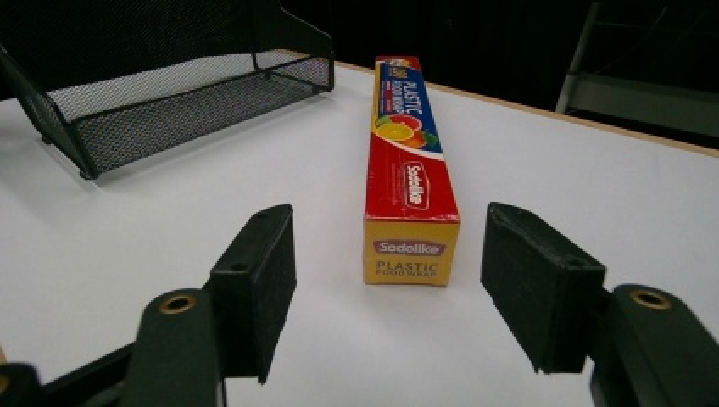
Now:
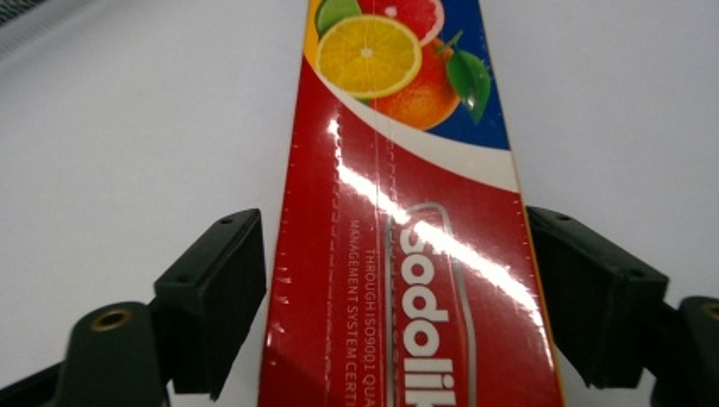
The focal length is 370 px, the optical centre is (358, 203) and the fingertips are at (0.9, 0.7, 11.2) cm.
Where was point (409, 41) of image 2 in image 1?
[409, 129]
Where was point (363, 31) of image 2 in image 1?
[393, 126]
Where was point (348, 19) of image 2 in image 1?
[387, 123]
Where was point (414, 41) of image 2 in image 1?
[411, 130]
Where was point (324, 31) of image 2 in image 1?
[378, 126]
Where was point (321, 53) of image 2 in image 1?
[378, 131]
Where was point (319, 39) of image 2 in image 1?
[377, 128]
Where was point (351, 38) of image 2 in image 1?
[389, 127]
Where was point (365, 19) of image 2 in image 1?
[393, 124]
